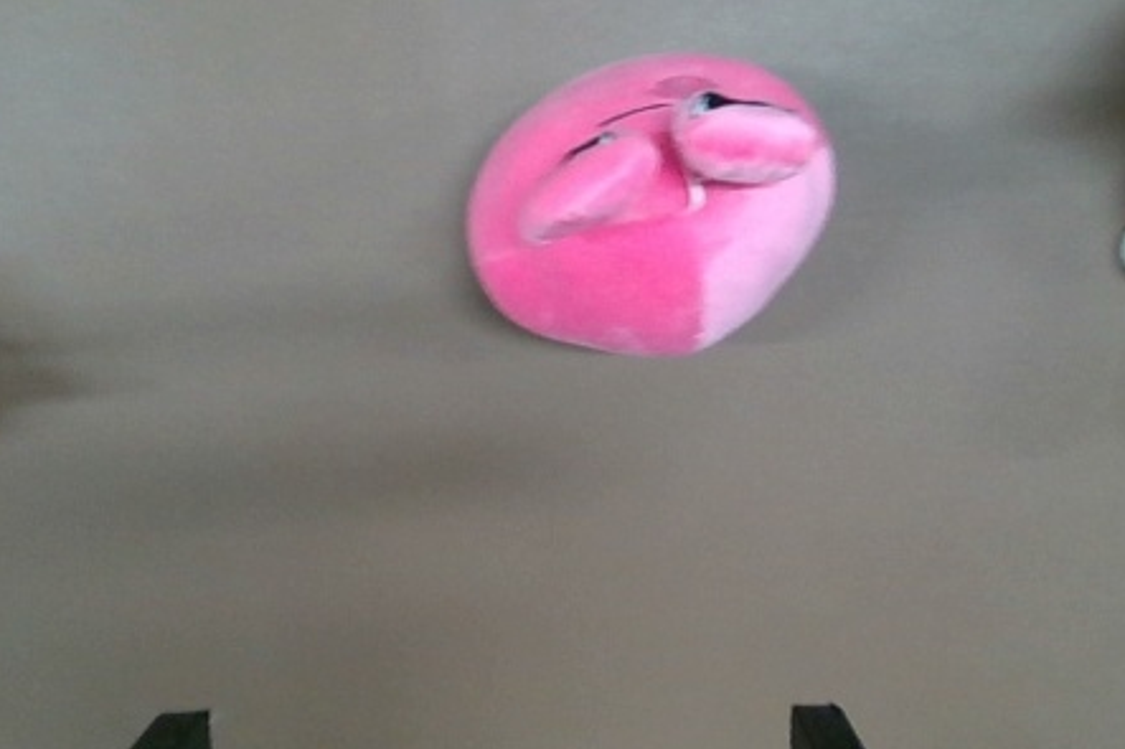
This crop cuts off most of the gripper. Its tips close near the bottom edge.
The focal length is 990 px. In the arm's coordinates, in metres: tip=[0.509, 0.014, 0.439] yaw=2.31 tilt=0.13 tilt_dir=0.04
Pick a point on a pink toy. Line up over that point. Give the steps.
Pink toy: pixel (653, 199)
Spot straight below the gripper: (595, 339)
Offset right in the image ≈ 0.028 m
Offset up in the image ≈ 0.073 m
Image right, in the arm's axes = (cos(yaw), sin(yaw)) = (cos(2.31), sin(2.31)) = (-0.674, 0.739)
Image up, in the arm's axes = (-sin(yaw), cos(yaw)) = (-0.739, -0.674)
Move = offset right × image right + offset up × image up = 0.028 × (-0.674, 0.739) + 0.073 × (-0.739, -0.674) = (-0.073, -0.029) m
Goal = tip + move = (0.509, 0.014) + (-0.073, -0.029) = (0.436, -0.015) m
Length of the move = √((-0.073)² + (-0.029)²) = 0.079 m
Lined up already (within 0.02 m)? 0.079 ≥ 0.02, so no
